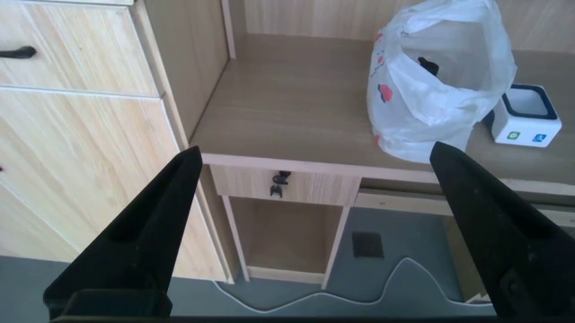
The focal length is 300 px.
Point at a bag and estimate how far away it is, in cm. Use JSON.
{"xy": [426, 108], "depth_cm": 41.4}
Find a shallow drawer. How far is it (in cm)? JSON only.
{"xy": [318, 188], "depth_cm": 58.8}
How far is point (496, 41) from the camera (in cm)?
52.5
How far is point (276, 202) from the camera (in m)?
1.10
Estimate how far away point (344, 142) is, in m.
0.55
